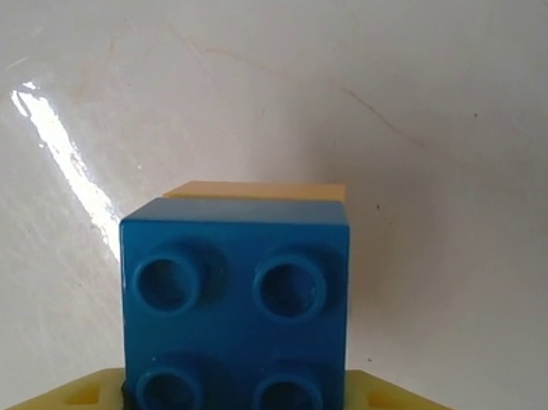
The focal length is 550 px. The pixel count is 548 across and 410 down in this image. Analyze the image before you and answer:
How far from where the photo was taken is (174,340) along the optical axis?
7.3 cm

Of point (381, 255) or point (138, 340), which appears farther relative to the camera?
point (381, 255)

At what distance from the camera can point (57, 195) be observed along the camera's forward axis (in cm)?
15.9

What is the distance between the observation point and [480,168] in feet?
0.46

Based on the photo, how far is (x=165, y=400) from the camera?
7.6 centimetres

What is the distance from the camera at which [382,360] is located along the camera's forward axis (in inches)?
6.06

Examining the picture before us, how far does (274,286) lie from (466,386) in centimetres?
10.3

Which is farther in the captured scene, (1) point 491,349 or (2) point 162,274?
(1) point 491,349

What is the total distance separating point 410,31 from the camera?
0.451 feet

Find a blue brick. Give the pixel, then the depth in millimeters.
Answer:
[233,329], 73 millimeters

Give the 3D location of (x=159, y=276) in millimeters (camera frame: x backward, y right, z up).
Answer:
(-72, -15, -10)

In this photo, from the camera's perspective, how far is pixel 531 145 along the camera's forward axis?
139 millimetres

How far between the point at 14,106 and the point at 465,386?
150 millimetres

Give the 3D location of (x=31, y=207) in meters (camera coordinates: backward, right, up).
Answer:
(-0.161, -0.074, -0.001)

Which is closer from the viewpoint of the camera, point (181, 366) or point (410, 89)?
point (181, 366)

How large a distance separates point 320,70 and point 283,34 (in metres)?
0.01

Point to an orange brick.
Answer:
(258, 191)

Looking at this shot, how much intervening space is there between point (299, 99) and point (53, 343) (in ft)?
0.35

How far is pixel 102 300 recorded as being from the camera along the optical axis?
163mm
